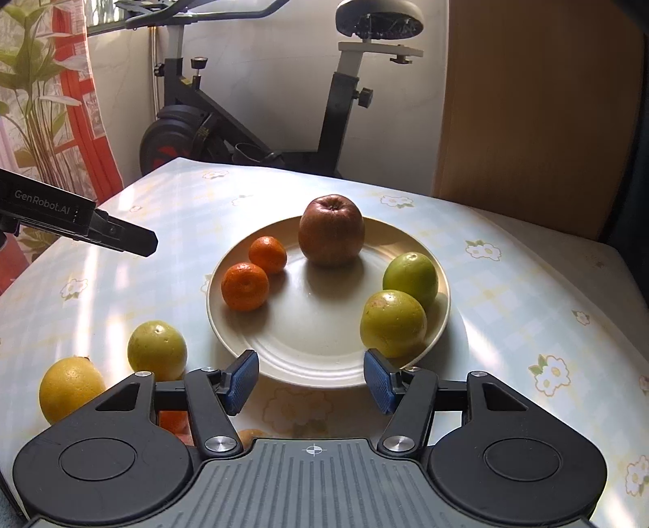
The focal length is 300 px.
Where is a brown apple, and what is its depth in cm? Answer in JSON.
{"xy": [332, 226], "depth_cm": 25.0}
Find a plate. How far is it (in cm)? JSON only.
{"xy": [305, 338], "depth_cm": 22.4}
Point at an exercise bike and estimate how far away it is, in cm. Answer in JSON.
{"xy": [192, 127], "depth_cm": 84.0}
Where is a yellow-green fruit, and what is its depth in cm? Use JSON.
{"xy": [156, 347], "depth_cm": 17.9}
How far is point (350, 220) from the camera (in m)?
0.249
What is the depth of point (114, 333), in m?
0.232
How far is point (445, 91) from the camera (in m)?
0.309
